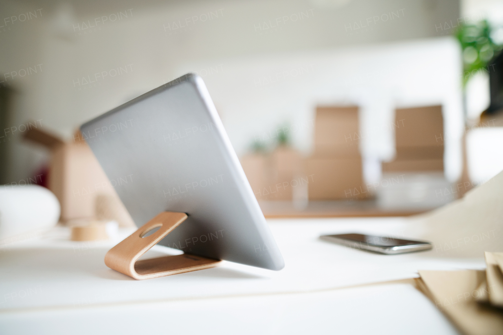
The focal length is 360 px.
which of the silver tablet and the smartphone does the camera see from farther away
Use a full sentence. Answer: Between the smartphone and the silver tablet, the one that lies farther from the camera is the smartphone.
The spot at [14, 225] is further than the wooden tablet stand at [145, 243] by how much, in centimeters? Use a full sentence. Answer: From the camera, the spot at [14, 225] is more distant than the wooden tablet stand at [145, 243] by 12.5 centimetres.
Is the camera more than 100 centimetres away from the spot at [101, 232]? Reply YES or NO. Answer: NO
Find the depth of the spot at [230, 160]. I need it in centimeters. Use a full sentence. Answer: The camera is separated from the spot at [230, 160] by 29.2 centimetres.
